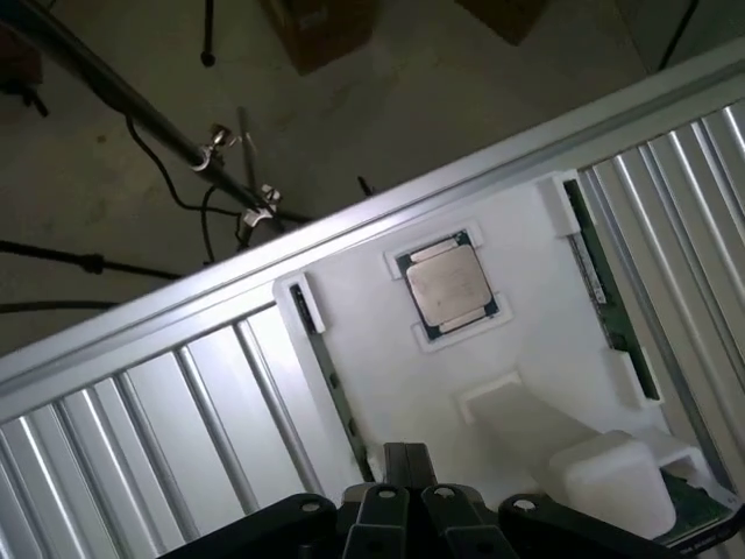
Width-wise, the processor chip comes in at 4.3 cm.
